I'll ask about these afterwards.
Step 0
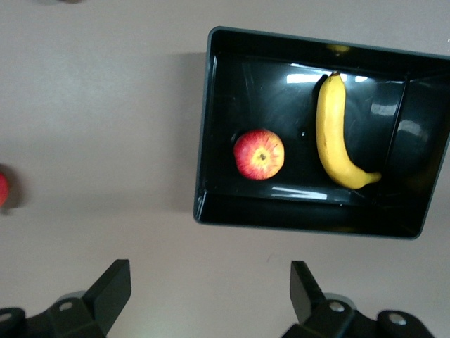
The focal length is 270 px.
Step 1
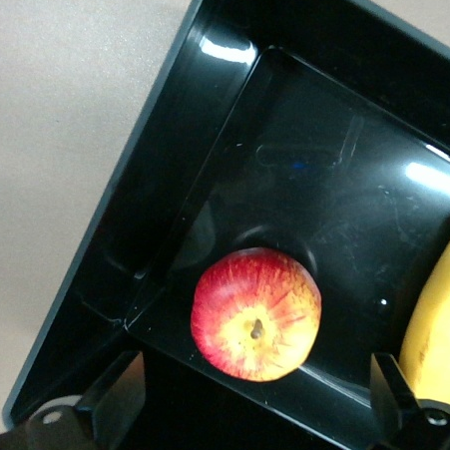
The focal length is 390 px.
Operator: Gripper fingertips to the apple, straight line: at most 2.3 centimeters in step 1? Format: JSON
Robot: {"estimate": false}
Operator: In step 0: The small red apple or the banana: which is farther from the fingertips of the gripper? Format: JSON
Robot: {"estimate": "banana"}
